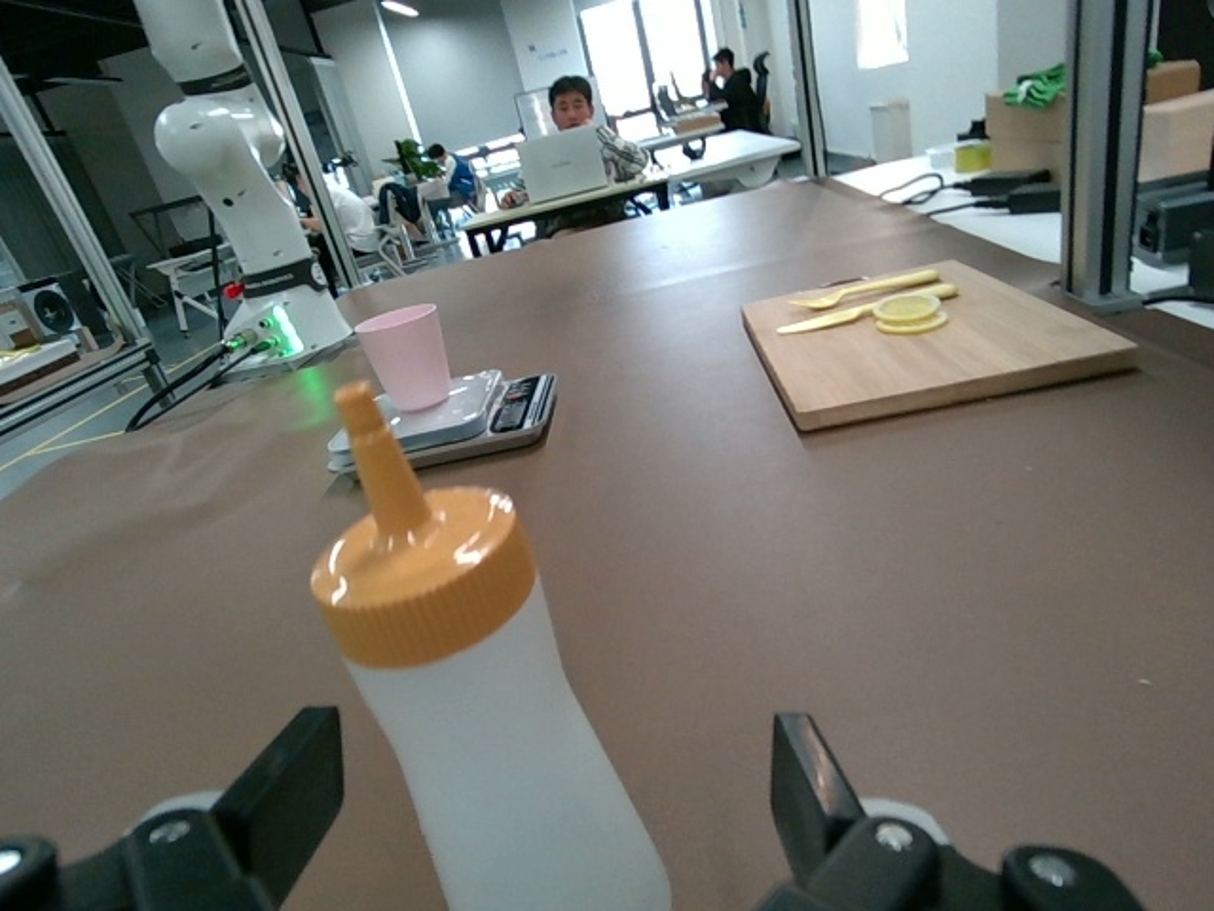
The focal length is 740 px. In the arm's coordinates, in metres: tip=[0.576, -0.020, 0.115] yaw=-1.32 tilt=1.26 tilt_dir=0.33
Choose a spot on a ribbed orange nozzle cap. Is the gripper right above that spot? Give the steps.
Ribbed orange nozzle cap: pixel (427, 574)
Going straight down, the gripper lands at: (615, 866)
Error right in the image ≈ -0.017 m
Error up in the image ≈ 0.004 m
Image right, in the arm's axes = (cos(yaw), sin(yaw)) = (cos(-1.32), sin(-1.32)) = (0.248, -0.969)
Image up, in the arm's axes = (-sin(yaw), cos(yaw)) = (0.969, 0.248)
Move = error right * image right + error up * image up = -0.017 * (0.248, -0.969) + 0.004 * (0.969, 0.248) = (0.000, 0.017) m
New position = tip + move = (0.576, -0.020) + (0.000, 0.017) = (0.576, -0.003) m
Length of the move = sqrt(0.000^2 + 0.017^2) = 0.017 m
Lined up (within 0.02 m)? 0.017 < 0.02, so yes
